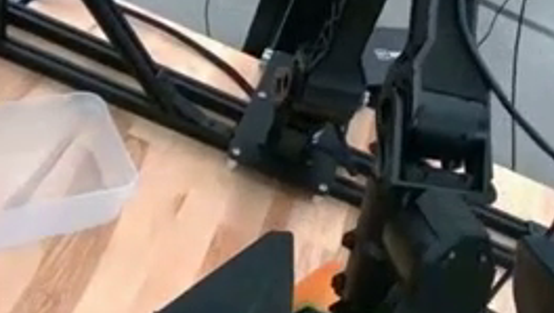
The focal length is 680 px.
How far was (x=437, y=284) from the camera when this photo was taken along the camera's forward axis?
422mm

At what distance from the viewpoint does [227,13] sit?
2420 mm

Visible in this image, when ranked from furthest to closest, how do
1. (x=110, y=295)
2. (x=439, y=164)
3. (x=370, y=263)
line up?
1. (x=110, y=295)
2. (x=370, y=263)
3. (x=439, y=164)

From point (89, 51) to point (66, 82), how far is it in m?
0.05

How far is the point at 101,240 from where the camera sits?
687 millimetres

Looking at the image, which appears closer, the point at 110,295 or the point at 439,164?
the point at 439,164

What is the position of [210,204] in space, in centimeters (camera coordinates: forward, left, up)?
(75.6, 7.0, -5.3)

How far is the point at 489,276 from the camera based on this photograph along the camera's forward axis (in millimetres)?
430

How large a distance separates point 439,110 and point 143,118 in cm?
43.9

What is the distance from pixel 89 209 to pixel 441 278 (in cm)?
36.7

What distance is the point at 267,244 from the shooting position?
0.329 feet

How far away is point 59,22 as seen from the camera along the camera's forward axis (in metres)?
0.84

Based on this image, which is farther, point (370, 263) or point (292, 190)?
point (292, 190)

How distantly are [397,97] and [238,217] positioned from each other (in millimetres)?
331

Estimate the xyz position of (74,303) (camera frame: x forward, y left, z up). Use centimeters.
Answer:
(63.6, 18.1, -13.3)

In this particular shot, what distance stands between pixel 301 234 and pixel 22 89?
34.8cm

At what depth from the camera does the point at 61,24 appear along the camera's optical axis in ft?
2.74

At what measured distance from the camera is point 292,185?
80.8 centimetres

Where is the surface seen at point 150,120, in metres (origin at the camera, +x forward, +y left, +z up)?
(0.809, 0.145, 0.042)

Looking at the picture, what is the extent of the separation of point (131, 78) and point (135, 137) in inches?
3.39

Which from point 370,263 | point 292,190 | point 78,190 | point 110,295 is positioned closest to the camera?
point 370,263

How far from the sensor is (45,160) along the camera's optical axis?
0.72 m
